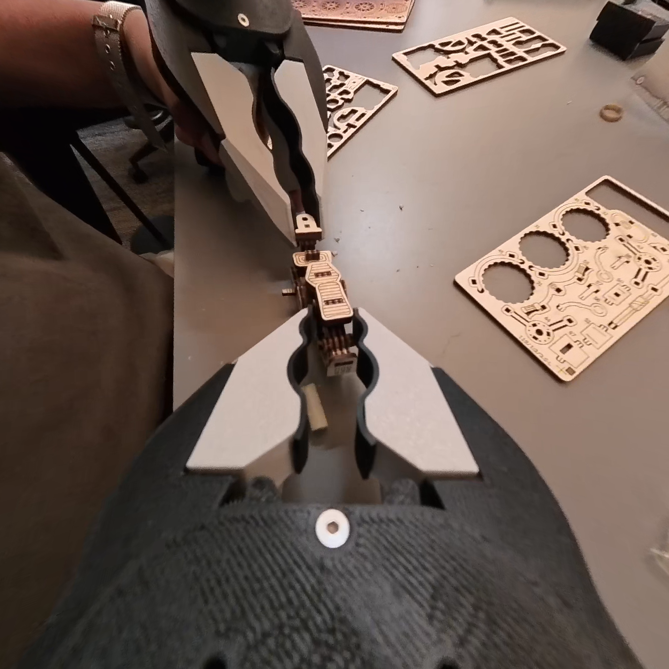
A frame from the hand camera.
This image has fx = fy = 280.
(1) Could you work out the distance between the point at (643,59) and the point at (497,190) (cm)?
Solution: 27
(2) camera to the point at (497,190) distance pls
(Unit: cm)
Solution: 23
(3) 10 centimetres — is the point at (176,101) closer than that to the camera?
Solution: No.
